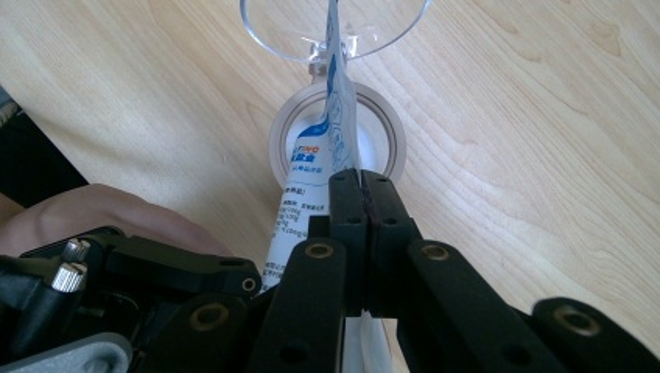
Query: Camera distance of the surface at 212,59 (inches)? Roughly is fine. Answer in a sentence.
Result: In camera coordinates, the surface at 212,59 has a depth of 11 in.
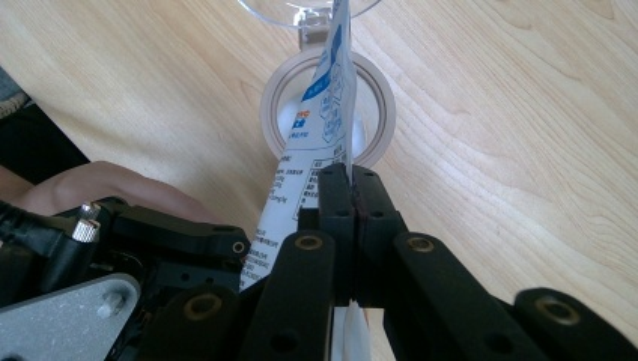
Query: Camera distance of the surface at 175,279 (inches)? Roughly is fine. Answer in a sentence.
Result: In camera coordinates, the surface at 175,279 has a depth of 5 in.
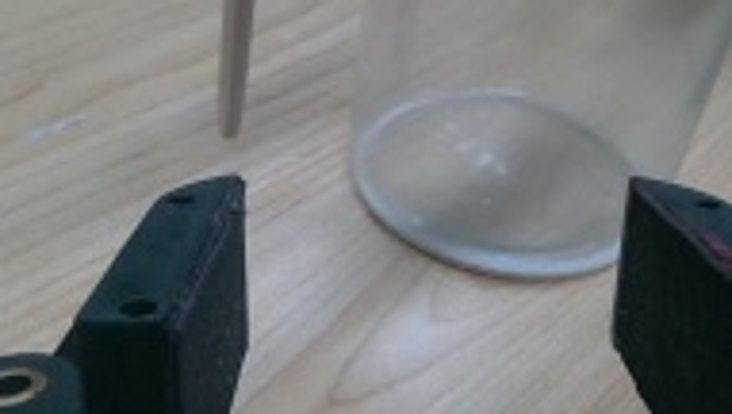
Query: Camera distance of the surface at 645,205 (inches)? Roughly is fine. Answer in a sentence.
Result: In camera coordinates, the surface at 645,205 has a depth of 4 in.
